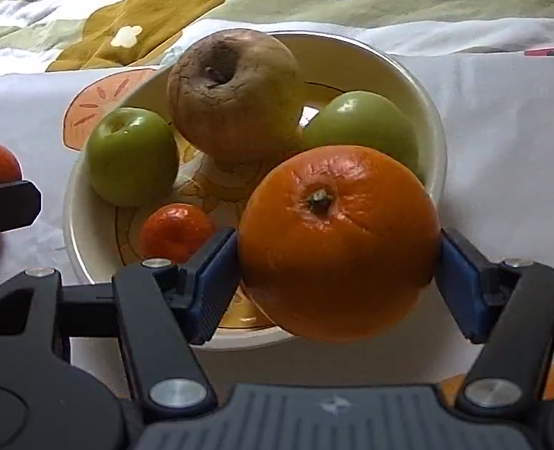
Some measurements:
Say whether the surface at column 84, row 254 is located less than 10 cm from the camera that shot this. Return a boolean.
False
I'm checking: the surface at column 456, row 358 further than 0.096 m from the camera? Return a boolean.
True
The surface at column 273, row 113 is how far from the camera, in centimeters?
26.1 cm
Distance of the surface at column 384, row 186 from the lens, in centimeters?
12.5 cm
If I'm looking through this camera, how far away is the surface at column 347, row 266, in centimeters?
12.0 cm
